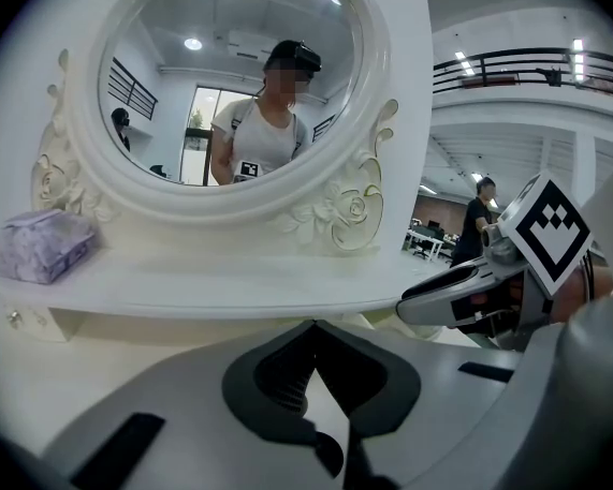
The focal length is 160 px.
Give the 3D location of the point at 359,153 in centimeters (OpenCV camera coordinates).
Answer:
(8.5, -14.9, 23.5)

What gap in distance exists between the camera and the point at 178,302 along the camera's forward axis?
0.399 ft

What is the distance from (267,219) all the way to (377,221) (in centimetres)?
20.8

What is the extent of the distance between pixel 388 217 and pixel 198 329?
417 mm

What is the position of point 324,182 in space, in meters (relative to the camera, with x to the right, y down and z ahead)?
(0.028, -0.096, 0.239)

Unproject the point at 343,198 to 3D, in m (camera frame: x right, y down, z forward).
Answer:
(0.059, -0.075, 0.254)

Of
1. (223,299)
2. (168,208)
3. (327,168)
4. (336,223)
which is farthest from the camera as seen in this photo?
(336,223)

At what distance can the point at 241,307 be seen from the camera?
14.1 centimetres

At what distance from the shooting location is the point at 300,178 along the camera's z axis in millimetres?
213

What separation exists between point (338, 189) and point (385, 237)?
0.196 meters

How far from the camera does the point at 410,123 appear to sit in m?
0.282

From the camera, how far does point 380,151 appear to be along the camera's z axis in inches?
10.11

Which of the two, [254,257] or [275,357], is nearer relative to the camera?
[275,357]

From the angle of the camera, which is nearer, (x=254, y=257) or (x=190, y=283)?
(x=190, y=283)

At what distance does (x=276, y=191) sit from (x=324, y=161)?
0.271ft

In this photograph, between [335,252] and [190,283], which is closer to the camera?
[190,283]

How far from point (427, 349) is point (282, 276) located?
0.580 ft

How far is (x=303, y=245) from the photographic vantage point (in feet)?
0.878

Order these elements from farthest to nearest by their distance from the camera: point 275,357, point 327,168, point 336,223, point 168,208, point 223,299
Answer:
point 336,223 > point 327,168 > point 168,208 > point 223,299 > point 275,357

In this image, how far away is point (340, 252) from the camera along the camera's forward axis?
11.65 inches

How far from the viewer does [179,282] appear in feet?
0.489

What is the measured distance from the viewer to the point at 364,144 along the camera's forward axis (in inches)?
9.23

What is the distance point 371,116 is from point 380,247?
260 mm
